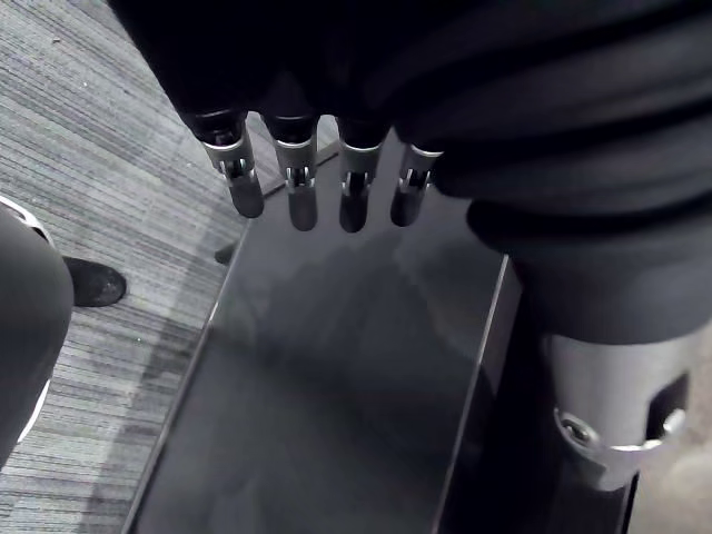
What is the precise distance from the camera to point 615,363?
0.067 metres

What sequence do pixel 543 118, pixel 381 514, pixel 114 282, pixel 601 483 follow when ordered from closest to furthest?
1. pixel 543 118
2. pixel 601 483
3. pixel 381 514
4. pixel 114 282

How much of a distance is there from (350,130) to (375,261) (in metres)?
0.098

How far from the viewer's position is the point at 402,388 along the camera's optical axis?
0.516 ft

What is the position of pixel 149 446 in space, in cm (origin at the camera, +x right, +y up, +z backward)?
(-36.1, -28.3, -56.2)

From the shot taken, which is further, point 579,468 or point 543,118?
point 579,468

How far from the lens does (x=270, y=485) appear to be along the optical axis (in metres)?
0.201

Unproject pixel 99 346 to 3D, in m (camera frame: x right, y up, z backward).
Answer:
(-0.412, -0.108, -0.522)

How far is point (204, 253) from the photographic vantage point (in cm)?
59.7

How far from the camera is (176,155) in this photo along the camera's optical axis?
569 millimetres

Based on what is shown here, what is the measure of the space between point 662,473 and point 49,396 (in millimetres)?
686

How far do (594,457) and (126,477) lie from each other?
0.701m

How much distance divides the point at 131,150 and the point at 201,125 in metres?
0.572

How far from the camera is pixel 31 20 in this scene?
0.464 meters

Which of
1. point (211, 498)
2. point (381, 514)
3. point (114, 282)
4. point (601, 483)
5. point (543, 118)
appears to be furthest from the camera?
point (114, 282)

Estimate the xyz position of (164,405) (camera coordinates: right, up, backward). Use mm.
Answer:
(-343, -218, -573)

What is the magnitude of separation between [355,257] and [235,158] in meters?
0.114

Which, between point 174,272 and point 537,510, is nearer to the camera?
point 537,510

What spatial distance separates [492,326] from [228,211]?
0.589 meters

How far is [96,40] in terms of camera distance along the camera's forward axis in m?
0.508

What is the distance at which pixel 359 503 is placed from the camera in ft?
0.493

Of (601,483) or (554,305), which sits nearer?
(554,305)

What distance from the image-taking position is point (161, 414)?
22.44 inches
